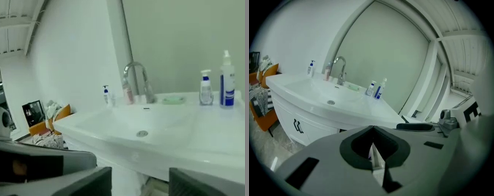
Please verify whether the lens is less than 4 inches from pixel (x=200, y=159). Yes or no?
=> No.
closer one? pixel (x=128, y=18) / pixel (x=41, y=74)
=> Pixel (x=128, y=18).
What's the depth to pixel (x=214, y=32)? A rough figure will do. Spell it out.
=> Twenty-one inches.
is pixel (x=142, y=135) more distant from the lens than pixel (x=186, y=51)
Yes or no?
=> No.
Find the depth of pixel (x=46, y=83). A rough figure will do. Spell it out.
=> Eighty-eight inches.
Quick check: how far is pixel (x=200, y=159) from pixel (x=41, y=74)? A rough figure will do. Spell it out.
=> One hundred twenty-three inches.
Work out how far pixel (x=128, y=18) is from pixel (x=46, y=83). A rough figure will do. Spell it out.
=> Eighty-six inches.
